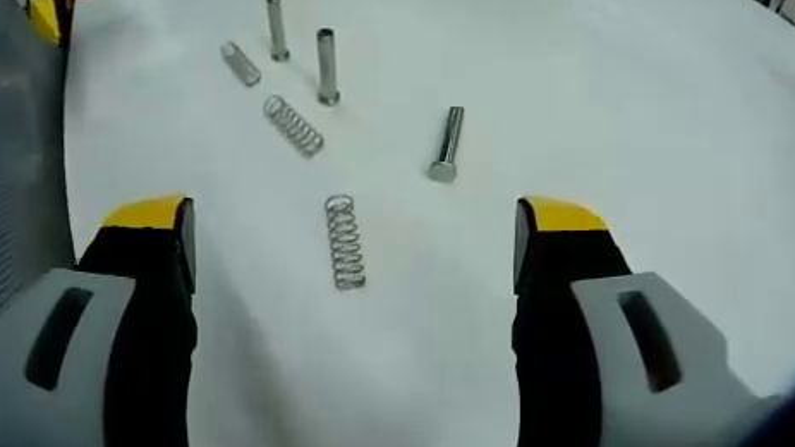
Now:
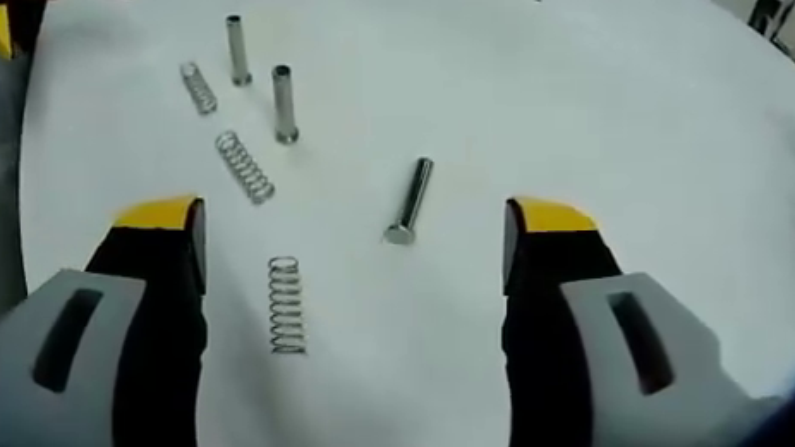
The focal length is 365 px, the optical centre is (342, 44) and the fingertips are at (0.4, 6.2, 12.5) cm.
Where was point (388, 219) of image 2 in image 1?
[430, 157]
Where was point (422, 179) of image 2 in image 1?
[455, 123]
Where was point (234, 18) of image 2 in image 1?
out of view
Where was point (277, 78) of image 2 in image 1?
[321, 40]
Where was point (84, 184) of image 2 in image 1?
[134, 159]
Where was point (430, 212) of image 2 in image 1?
[465, 151]
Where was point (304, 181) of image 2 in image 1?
[350, 134]
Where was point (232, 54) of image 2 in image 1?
[272, 31]
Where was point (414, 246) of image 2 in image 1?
[455, 183]
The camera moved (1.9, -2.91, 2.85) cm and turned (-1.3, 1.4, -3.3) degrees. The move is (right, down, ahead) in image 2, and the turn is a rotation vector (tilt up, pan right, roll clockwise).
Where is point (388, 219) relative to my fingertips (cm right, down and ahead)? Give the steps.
Same point in image 1: (430, 157)
Lens distortion: too large to triangulate
Depth by eye ≈ 19.1 cm
Right of the camera ≈ 2.7 cm
Down from the camera ≈ 10.0 cm
From the fingertips = (right, down, depth) - fingertips = (2.7, 10.0, 19.1) - (0.4, 6.2, 12.5) = (2.3, 3.8, 6.6) cm
Between the fingers? no
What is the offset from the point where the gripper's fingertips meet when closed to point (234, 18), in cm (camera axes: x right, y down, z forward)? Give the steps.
Same point in image 1: out of view, so can't triangulate
Depth by eye ≈ 25.6 cm
Right of the camera ≈ -7.8 cm
Down from the camera ≈ -1.9 cm
From the fingertips = (right, down, depth) - fingertips = (-7.8, -1.9, 25.6) - (0.4, 6.2, 12.5) = (-8.2, -8.1, 13.1) cm
Between the fingers? no
